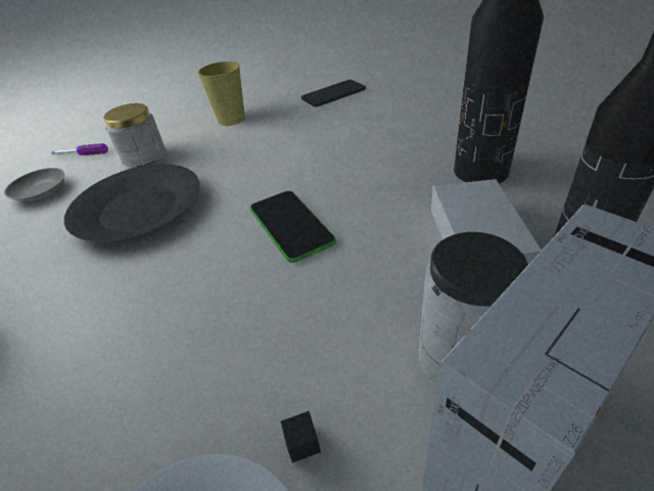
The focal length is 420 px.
### Figure out the depth difference between the plate at (132, 203) and the closer pixel (602, 369)
[a] 21.1 inches [b] 43.5 inches [c] 10.2 inches [d] 89.9 inches
[a] 21.1 inches

### Judge whether pixel (479, 294) lies more than 5.4 inches away from the camera.
[a] Yes [b] No
[a] Yes

### Tell me the distance between the plate at (132, 203) and the cup at (224, 91).
[a] 6.2 inches [b] 12.2 inches
[b] 12.2 inches

### Estimate the distance between the camera and the screwdriver at (85, 149).
[a] 55.1 inches [b] 21.5 inches [c] 13.4 inches [d] 34.4 inches
[d] 34.4 inches

### What's the depth to pixel (381, 93)?
[a] 38.7 inches [b] 23.3 inches
[a] 38.7 inches

